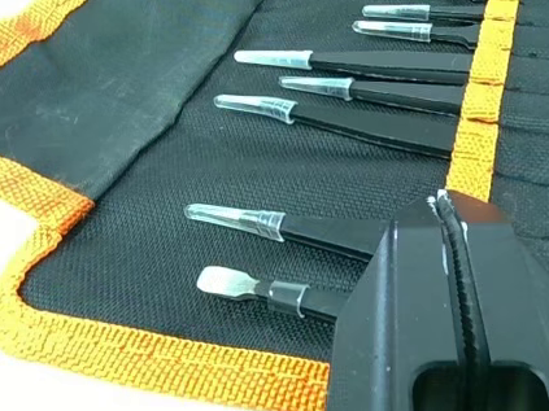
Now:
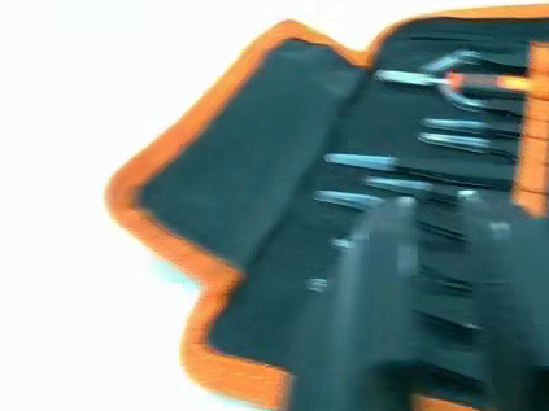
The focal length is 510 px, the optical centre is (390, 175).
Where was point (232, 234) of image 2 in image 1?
[90, 151]
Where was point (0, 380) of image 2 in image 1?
out of view
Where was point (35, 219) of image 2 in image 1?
out of view
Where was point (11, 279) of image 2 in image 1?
out of view
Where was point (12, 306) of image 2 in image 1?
out of view
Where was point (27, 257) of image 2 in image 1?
out of view
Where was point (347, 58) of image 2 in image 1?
out of view
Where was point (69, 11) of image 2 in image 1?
out of view
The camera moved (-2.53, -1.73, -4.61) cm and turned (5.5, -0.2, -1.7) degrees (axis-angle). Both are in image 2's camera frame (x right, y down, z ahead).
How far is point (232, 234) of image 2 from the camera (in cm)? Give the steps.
Match in image 1: (90, 151)
Lens distortion: small
Without the rotation = (90, 151) rotated by (-5.5, 0.2, 1.7) degrees = (93, 191)
Disparity in x = 93 − 232 = -139 px
Pixels from centre = 93 − 390 = -297 px
Depth = (focal length × move right − pixels from centre × move ahead) ÷ disparity = (510 × (-2.53) − (-297) × (-4.61)) ÷ (-139) = (-1290.3 − 1369.17) ÷ (-139) = -2659.47 ÷ (-139) = 19.1 cm
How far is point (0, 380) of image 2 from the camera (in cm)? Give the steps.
Match in image 1: out of view, so can't triangulate
Depth by eye ≈ 16.6 cm
